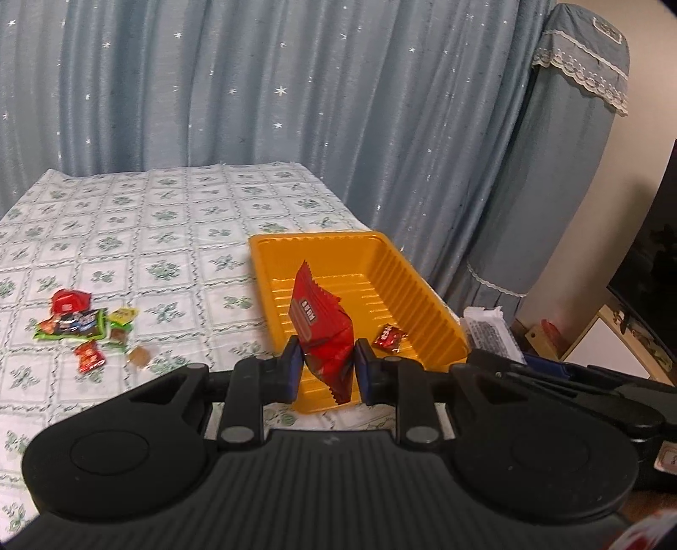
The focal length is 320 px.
how far away is the orange tray located at x=406, y=271 from the camera in this shot
Round it.
Close to 43 cm.
which one closer to camera, the surface at x=535, y=292 or the red snack packet located at x=322, y=328?
I'd say the red snack packet located at x=322, y=328.
What's the range from the camera to the surface at x=332, y=20? Round it.
The surface at x=332, y=20 sits about 71 cm away.
whether the patterned tablecloth located at x=148, y=220 is farther from the viewer than the surface at x=525, y=121
(yes/no)
no
Does the surface at x=256, y=107 fall at a range of less than 160 cm from the camera? (yes/no)
yes
Distance of the surface at x=332, y=284 from camera < 90 cm? (yes/no)
yes
Give the depth of the surface at x=287, y=101 relative to the camera. Round it.
Depth: 79 cm.
